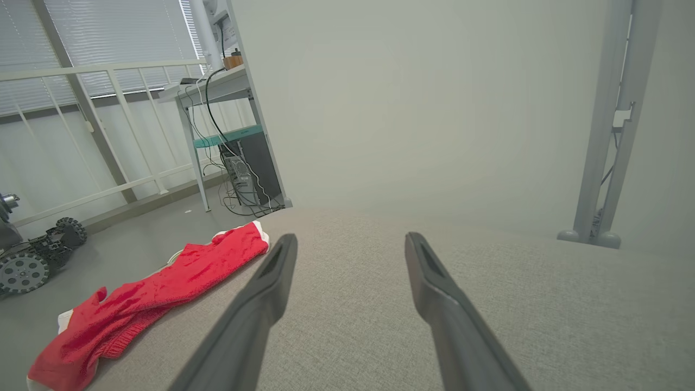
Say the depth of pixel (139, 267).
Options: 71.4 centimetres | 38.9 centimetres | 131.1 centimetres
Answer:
131.1 centimetres
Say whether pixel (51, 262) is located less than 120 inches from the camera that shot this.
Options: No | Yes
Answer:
Yes
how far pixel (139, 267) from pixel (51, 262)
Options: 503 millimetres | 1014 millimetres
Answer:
503 millimetres
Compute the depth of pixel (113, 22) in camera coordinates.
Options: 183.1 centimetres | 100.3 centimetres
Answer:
183.1 centimetres
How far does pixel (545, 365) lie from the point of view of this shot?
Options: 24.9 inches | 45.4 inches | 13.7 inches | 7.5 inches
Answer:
7.5 inches
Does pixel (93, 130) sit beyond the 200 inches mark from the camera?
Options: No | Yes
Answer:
No
